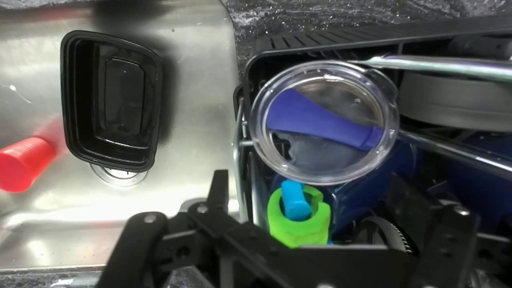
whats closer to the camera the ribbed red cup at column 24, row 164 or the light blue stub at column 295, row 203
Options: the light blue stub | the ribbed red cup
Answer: the light blue stub
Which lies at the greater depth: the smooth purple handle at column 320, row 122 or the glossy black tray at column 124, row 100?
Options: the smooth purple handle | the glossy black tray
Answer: the glossy black tray
